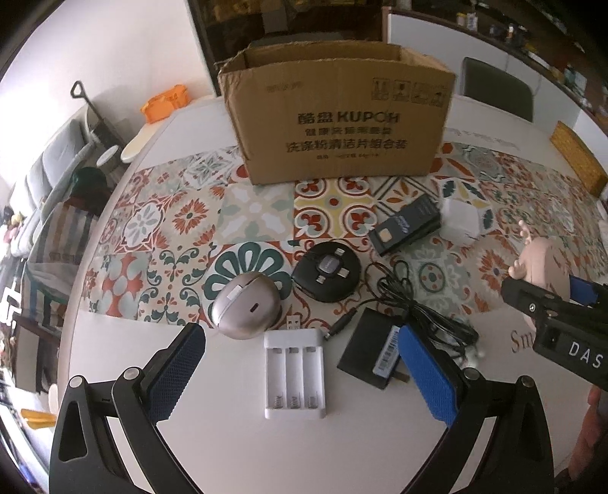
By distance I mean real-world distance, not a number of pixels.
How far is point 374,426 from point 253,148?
28.5cm

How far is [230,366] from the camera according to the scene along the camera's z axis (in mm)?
182

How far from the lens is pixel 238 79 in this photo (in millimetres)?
152

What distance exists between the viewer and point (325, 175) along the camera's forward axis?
267 mm

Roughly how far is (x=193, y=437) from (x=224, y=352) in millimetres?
94

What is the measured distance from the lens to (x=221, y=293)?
0.185 m

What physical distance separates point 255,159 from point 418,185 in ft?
0.664

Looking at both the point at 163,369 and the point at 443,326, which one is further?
the point at 443,326

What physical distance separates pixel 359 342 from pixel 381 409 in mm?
66

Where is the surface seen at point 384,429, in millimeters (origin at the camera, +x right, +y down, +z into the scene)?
(67, 138, 143)

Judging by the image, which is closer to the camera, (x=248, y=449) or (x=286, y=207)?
(x=248, y=449)

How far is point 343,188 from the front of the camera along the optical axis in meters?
0.267

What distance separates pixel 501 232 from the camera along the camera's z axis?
21.5 centimetres

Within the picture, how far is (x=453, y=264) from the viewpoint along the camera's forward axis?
0.205 m

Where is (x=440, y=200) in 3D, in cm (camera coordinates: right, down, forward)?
(17.2, -7.2, 24.6)

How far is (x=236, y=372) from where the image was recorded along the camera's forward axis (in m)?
0.179

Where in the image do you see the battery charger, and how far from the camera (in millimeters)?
[294, 374], 170 millimeters

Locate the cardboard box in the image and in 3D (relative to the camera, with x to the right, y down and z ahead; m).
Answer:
(334,117), at (0.032, -0.136, 0.195)

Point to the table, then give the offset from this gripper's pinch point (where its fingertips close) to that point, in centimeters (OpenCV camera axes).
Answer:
[236, 436], offset (-5.5, 11.7, 2.0)

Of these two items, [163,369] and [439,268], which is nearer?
[163,369]
